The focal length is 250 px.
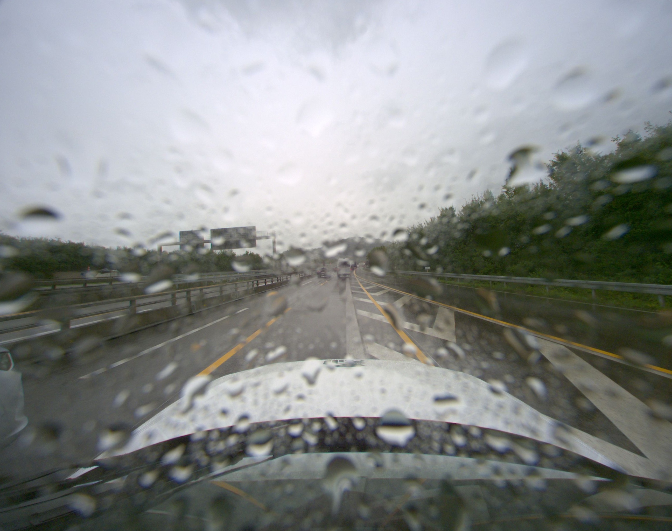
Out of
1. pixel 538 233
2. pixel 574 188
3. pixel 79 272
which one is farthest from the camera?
pixel 79 272

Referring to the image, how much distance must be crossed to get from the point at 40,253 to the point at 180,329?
141 ft

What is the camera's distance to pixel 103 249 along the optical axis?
150ft

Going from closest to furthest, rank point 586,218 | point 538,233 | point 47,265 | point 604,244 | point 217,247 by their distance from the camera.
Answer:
point 604,244 → point 586,218 → point 538,233 → point 47,265 → point 217,247

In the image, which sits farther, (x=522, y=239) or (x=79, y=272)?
(x=79, y=272)

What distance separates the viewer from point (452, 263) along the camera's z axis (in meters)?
28.2

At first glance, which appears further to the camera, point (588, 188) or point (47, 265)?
point (47, 265)

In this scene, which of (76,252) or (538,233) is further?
(76,252)

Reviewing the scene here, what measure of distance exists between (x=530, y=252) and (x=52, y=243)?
55.8 meters

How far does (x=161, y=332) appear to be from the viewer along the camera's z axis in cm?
660

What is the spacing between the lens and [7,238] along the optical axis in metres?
30.0

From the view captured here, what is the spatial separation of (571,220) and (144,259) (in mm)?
61743

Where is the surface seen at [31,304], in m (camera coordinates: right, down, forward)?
(-13.35, 1.74, 10.86)

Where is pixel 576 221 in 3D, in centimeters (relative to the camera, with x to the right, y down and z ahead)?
(1327, -234, 1413)

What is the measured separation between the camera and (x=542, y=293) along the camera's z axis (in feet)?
39.8

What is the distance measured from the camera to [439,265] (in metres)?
30.8

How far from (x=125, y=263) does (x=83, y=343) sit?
170 feet

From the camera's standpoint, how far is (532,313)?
17.2 metres

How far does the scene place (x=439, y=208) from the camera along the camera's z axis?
3042 centimetres

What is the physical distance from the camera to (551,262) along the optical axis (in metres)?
15.5

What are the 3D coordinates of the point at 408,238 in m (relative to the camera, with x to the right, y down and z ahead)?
(10.56, -3.96, 38.83)

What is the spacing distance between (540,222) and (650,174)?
8.74 metres

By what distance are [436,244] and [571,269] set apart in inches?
715
